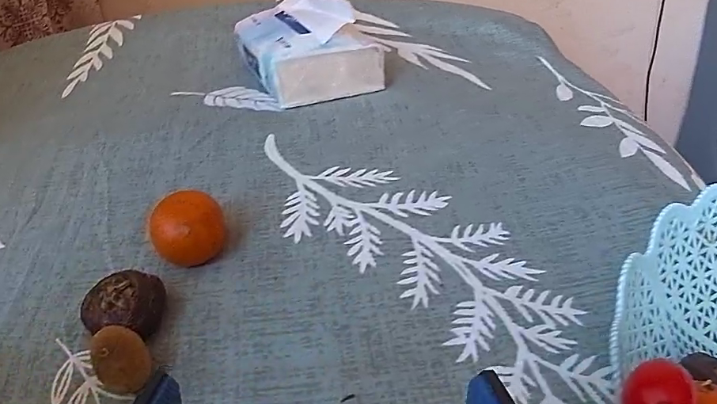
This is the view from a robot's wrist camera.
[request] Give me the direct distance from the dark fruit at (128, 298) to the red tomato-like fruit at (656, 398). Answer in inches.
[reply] 8.0 inches
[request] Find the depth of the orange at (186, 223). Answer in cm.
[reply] Roughly 23.0 centimetres.
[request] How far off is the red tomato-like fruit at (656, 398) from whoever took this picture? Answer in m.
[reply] Maybe 0.112 metres.
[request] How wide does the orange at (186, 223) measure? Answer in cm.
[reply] 4.0 centimetres wide.
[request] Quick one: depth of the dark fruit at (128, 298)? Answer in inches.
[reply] The dark fruit at (128, 298) sits about 8.0 inches away.
